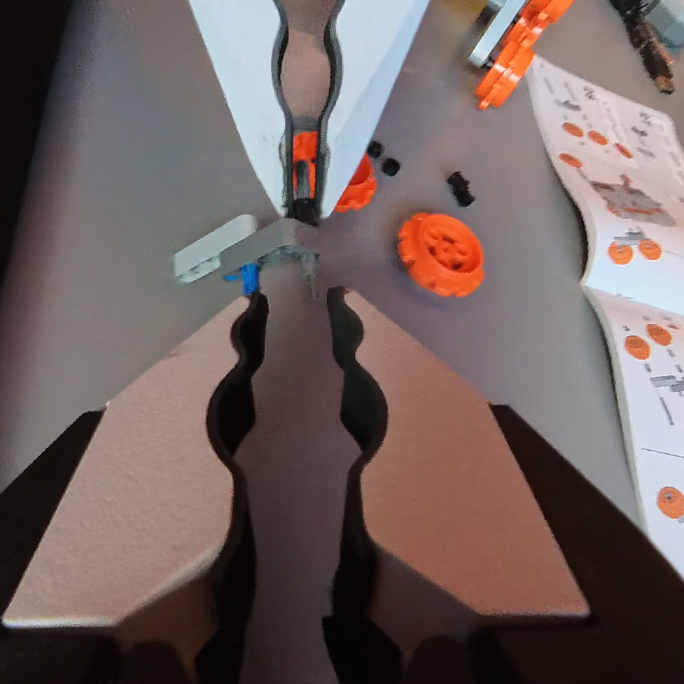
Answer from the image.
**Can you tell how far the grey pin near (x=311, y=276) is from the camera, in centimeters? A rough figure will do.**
roughly 16 centimeters

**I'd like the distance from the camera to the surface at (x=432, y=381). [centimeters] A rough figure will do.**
roughly 10 centimeters

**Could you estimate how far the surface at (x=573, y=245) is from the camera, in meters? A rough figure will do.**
roughly 0.30 meters

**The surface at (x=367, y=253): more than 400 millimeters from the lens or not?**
no

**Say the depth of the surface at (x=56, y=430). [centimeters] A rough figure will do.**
roughly 15 centimeters

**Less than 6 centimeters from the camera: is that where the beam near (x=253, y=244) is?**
no

